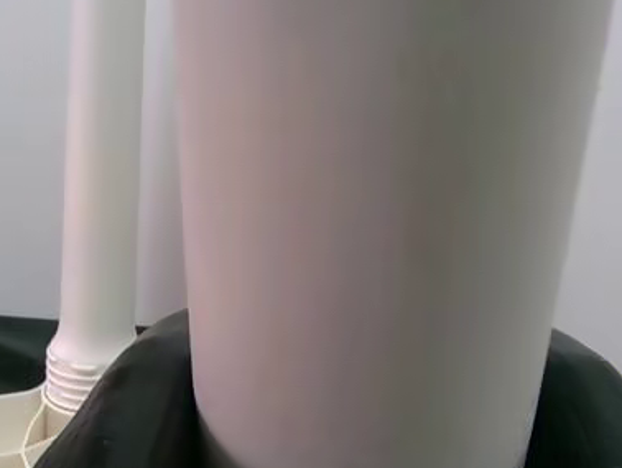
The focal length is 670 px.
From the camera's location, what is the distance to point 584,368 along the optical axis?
6.9 centimetres

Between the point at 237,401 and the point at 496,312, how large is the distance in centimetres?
2.5

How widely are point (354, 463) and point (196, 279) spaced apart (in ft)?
0.073

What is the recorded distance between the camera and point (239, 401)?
0.060 metres

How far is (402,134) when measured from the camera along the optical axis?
0.052 m

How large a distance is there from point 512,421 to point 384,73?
3.4 centimetres

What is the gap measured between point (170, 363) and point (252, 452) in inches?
0.58

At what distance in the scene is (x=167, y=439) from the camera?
61mm

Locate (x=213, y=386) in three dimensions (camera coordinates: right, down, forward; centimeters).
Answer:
(-1.0, 1.5, 6.3)

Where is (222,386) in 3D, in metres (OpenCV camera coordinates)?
(-0.008, 0.014, 0.062)

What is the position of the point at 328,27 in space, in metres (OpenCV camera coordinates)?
(0.001, -0.016, 0.052)

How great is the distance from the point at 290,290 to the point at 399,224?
0.011m

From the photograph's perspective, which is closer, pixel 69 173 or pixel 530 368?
pixel 530 368

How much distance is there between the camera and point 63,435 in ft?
0.205

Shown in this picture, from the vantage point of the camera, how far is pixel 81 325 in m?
0.292

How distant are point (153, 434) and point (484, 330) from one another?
3.2cm

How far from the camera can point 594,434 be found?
62 mm

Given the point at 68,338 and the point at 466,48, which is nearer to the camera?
the point at 466,48

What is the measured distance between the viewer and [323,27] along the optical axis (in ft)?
0.171

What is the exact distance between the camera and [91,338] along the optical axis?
292 mm

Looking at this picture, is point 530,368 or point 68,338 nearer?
point 530,368
